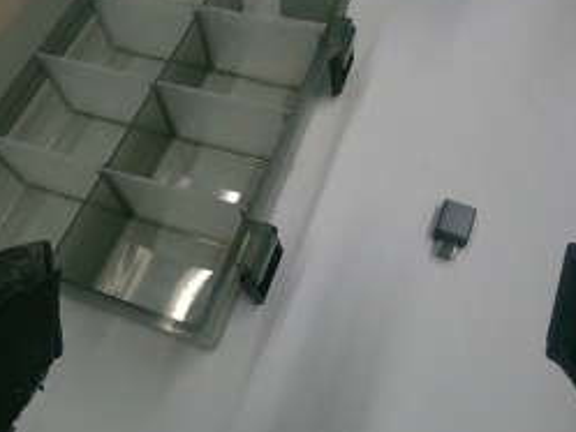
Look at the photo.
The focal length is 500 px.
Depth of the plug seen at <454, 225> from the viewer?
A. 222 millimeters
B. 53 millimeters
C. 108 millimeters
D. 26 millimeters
A
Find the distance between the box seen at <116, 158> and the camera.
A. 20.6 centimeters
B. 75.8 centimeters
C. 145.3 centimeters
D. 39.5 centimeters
A
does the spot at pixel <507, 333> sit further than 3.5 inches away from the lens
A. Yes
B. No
A
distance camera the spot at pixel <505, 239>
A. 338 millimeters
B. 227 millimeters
B
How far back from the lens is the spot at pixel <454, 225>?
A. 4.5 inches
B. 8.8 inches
B
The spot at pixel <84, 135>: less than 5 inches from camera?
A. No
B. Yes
A
